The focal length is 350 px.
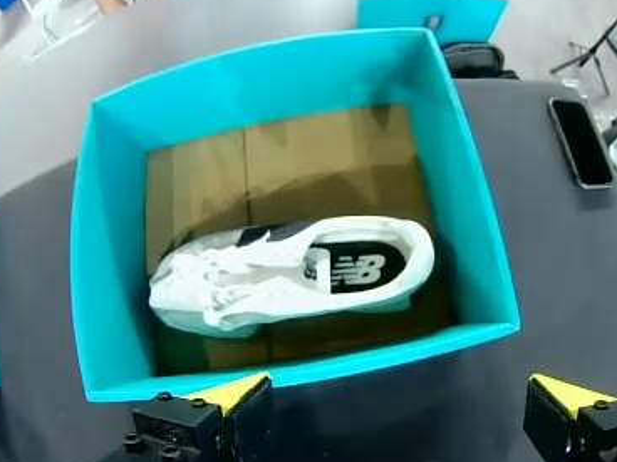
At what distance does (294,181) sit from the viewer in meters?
0.417

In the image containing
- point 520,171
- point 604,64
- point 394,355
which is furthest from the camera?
point 604,64

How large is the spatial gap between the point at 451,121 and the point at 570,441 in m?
0.283

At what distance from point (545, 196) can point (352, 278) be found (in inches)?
11.15

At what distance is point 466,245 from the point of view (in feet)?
0.981

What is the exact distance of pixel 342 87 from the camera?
1.285 ft

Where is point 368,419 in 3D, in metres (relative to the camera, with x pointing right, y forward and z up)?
(0.056, 0.342, -0.205)

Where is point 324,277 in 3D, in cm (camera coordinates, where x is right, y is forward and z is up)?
(1.3, 29.3, -3.8)

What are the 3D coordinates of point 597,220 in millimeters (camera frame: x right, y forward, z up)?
(390, 365, 22)

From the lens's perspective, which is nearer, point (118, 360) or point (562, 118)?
point (118, 360)

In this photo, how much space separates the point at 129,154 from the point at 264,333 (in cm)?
27.6

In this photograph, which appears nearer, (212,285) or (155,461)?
(155,461)

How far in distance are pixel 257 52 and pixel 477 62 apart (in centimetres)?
94.1

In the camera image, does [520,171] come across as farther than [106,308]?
Yes

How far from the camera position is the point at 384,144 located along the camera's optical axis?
0.417 m

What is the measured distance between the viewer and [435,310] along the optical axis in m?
0.356

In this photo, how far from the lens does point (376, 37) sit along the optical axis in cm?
31.5

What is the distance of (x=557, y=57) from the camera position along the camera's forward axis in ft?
4.453

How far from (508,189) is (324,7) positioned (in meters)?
0.672

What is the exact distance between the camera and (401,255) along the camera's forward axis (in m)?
0.332

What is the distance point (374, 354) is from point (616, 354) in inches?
14.35

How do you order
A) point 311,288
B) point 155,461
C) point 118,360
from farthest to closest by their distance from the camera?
point 118,360, point 311,288, point 155,461

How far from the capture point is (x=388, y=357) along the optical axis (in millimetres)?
231
